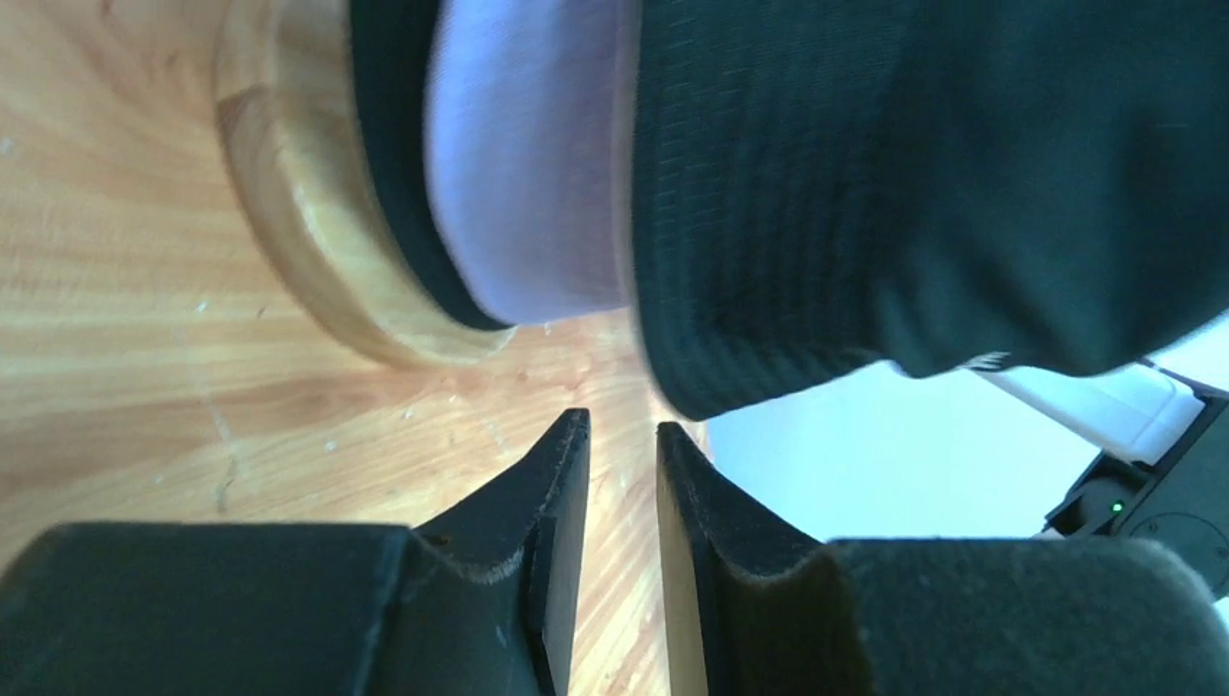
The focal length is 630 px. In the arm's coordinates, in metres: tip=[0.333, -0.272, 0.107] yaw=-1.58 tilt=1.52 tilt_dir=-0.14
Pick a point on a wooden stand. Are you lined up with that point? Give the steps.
Wooden stand: pixel (287, 123)
Going straight down, the gripper lands at: (303, 479)
Offset right in the picture ≈ -0.057 m
Offset up in the picture ≈ 0.080 m
Picture right, in the arm's axes = (cos(yaw), sin(yaw)) = (cos(-1.58), sin(-1.58)) = (-0.009, -1.000)
Picture up, in the arm's axes = (-sin(yaw), cos(yaw)) = (1.000, -0.009)
Move = offset right × picture right + offset up × picture up = -0.057 × (-0.009, -1.000) + 0.080 × (1.000, -0.009) = (0.081, 0.056) m
Target = tip + move = (0.333, -0.272) + (0.081, 0.056) = (0.414, -0.216) m
Length of the move = √(0.081² + 0.056²) = 0.098 m
Lined up (within 0.02 m)? 0.098 ≥ 0.02, so no
